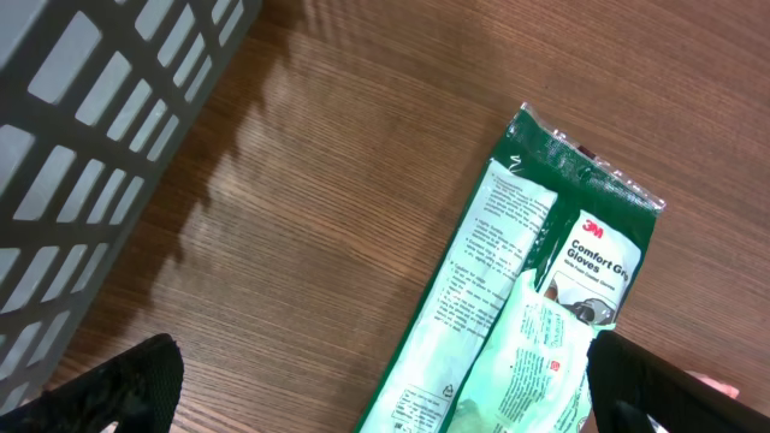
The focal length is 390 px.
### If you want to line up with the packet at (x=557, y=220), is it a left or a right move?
For the packet at (x=557, y=220), it's right.

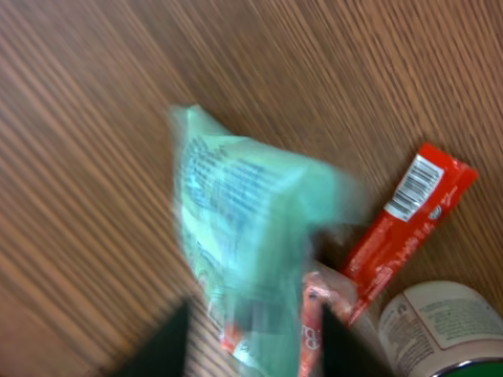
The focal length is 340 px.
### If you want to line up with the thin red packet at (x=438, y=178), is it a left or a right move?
For the thin red packet, it's right.

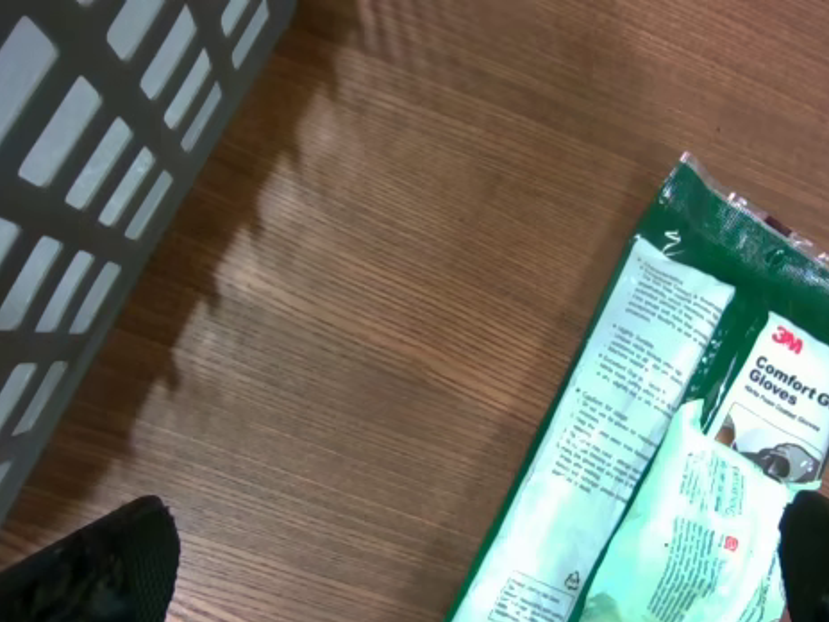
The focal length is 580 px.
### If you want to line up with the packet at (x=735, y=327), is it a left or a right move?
For the packet at (x=735, y=327), it's right.

